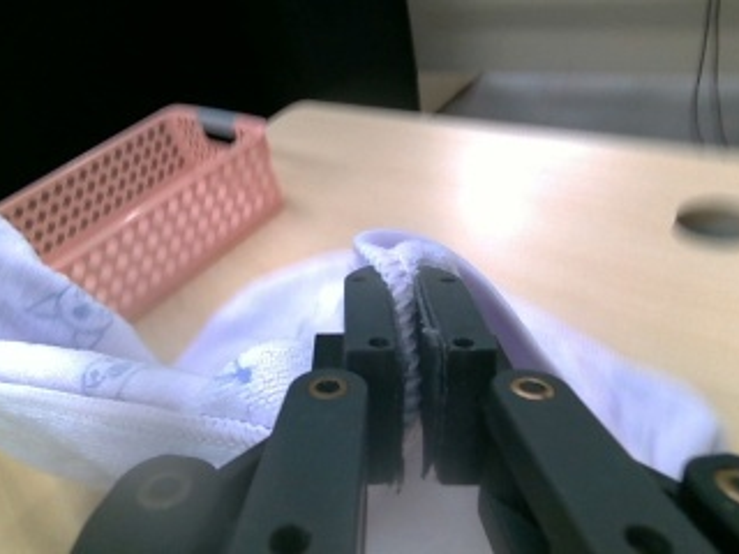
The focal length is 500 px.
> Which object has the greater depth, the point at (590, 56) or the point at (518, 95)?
point at (518, 95)
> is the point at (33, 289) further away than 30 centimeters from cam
Nope
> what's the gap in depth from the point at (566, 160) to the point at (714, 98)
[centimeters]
82
